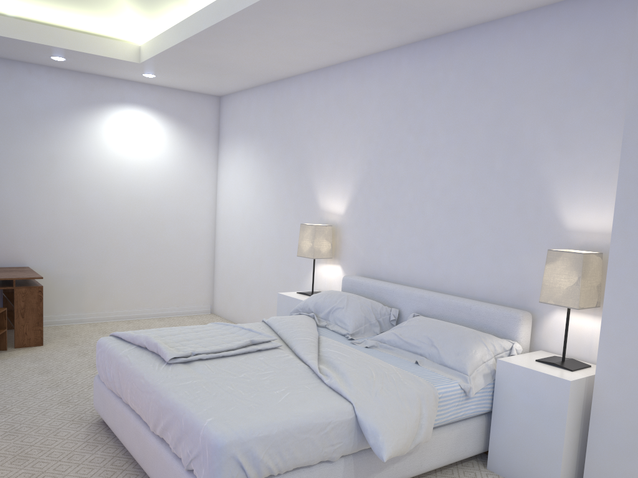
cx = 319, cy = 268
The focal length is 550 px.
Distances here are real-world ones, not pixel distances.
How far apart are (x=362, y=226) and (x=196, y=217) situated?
2.61 meters

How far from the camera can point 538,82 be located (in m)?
3.08

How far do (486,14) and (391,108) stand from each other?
0.98 meters

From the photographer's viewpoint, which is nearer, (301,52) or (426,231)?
(426,231)

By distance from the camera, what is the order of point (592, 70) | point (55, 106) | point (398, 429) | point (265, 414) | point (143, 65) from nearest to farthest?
point (265, 414) < point (398, 429) < point (592, 70) < point (143, 65) < point (55, 106)

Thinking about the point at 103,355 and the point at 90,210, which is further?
the point at 90,210

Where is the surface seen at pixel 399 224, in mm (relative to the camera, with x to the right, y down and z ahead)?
(584, -316, 3992)

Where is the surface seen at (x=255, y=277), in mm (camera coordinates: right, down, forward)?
(-660, 90, 5703)

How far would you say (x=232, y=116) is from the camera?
19.8 feet

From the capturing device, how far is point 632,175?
7.91ft

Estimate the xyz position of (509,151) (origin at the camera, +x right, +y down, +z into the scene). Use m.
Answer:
(1.12, -0.69, 3.25)

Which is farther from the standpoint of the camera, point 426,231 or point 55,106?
point 55,106

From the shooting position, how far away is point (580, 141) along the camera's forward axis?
2899mm

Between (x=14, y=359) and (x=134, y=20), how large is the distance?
3.00 metres

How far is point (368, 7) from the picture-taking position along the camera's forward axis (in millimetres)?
3211

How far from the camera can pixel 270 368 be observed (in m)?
2.72

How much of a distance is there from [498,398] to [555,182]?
3.98ft

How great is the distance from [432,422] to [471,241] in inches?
53.8

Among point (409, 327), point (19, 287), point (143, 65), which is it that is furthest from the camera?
point (143, 65)

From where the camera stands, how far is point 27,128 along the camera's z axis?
203 inches

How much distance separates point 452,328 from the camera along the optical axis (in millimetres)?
3103

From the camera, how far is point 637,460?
2.42 metres

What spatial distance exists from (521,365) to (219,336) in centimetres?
166
